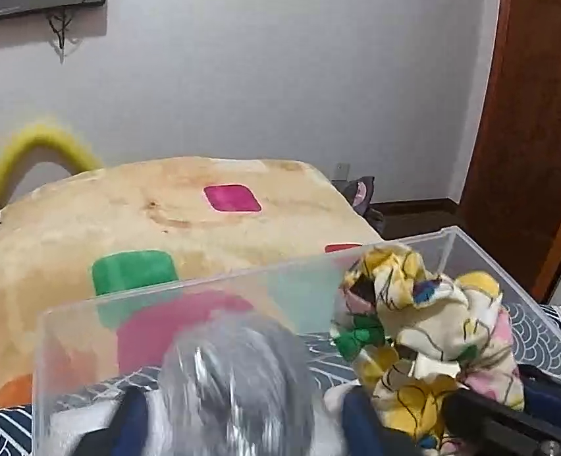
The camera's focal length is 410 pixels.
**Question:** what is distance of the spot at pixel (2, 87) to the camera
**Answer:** About 105.8 cm.

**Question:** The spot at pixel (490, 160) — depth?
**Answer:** About 200.2 cm.

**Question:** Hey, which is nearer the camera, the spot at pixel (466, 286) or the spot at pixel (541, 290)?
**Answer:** The spot at pixel (466, 286).

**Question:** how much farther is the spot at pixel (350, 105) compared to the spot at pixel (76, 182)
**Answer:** About 106.7 cm.

